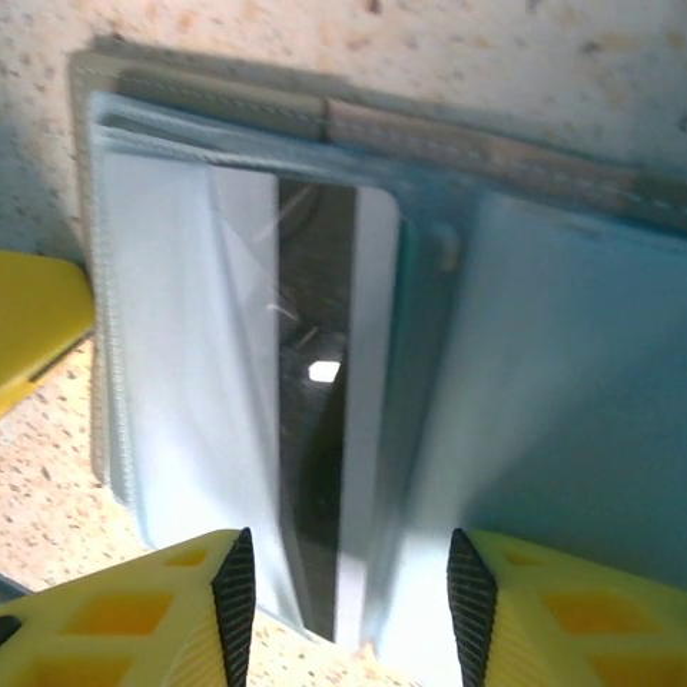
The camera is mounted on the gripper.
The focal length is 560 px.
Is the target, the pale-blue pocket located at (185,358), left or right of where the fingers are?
left

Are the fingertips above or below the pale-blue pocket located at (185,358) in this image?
below

